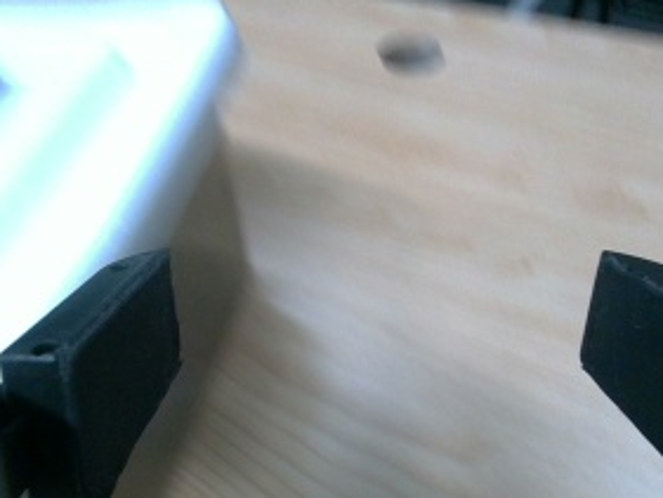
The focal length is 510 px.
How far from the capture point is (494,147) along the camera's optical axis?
31.2cm

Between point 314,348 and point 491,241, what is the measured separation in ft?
0.353

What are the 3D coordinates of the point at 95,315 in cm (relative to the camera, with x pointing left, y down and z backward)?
(3.3, 0.9, -7.1)

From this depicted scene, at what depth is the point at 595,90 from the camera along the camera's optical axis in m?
0.338

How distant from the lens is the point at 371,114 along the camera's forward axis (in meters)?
0.341

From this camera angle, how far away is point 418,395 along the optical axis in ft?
0.715

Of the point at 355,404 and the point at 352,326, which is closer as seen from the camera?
the point at 355,404

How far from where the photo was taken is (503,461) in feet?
0.651

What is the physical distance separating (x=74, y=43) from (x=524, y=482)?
245mm

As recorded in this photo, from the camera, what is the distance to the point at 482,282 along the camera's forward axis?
25.2 centimetres

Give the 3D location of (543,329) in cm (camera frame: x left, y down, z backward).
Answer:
(-9.7, 3.7, -23.3)

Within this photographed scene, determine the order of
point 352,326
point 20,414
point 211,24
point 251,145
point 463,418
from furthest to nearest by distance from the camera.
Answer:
1. point 251,145
2. point 352,326
3. point 463,418
4. point 211,24
5. point 20,414

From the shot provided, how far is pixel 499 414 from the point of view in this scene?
0.689 ft

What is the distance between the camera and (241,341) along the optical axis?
0.241 meters

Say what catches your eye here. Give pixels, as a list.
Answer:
- white lid (8,171)

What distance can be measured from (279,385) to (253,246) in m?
0.083

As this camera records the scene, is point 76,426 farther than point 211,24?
No

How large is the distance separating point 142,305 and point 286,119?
281 mm
